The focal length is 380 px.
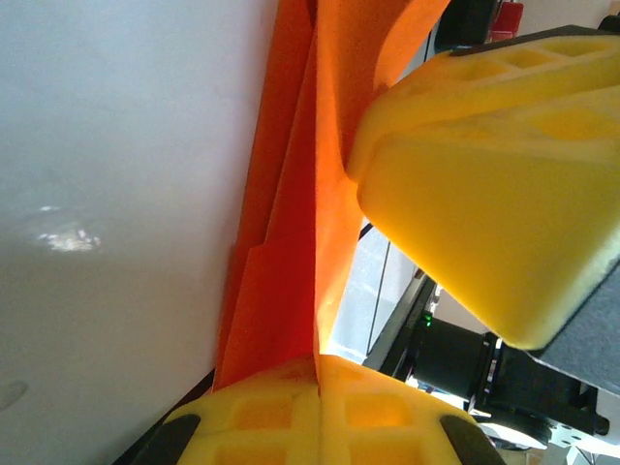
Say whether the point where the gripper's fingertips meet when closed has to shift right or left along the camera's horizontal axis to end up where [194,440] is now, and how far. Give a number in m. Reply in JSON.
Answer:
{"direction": "left", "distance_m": 0.019}

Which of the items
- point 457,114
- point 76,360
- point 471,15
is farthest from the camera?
point 471,15

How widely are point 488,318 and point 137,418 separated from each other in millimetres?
59

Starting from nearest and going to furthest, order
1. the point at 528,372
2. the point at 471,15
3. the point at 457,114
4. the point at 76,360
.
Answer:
the point at 76,360, the point at 457,114, the point at 471,15, the point at 528,372

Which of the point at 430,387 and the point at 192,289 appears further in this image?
the point at 430,387

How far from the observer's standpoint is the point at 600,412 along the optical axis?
0.919 feet

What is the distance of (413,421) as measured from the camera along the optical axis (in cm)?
6.3

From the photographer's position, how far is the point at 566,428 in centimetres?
27.8

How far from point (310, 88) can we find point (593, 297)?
5.7 centimetres

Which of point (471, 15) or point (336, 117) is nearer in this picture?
point (336, 117)

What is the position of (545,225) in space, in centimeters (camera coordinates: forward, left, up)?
(5.3, -3.3, 0.1)

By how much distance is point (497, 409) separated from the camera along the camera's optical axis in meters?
0.304

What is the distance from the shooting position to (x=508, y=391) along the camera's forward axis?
29.9 centimetres

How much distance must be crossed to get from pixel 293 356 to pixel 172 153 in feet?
0.179

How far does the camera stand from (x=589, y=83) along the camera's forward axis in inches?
2.87

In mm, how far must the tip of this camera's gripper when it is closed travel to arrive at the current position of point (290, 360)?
11

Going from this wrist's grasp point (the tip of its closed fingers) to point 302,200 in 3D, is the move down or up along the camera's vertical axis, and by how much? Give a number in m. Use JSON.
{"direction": "up", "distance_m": 0.041}

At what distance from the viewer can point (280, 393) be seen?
2.83 inches

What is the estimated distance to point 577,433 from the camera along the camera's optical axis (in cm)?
27.5

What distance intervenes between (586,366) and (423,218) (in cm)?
3.8

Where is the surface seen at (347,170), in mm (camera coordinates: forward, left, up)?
(81, -8, 14)

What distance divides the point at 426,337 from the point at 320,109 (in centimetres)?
32.0

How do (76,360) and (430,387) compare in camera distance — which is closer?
(76,360)

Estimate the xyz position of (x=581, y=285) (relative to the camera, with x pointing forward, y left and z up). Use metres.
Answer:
(0.053, -0.038, -0.007)

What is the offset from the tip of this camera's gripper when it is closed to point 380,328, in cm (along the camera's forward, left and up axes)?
(14.9, -4.4, -2.5)

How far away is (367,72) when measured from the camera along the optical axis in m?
0.085
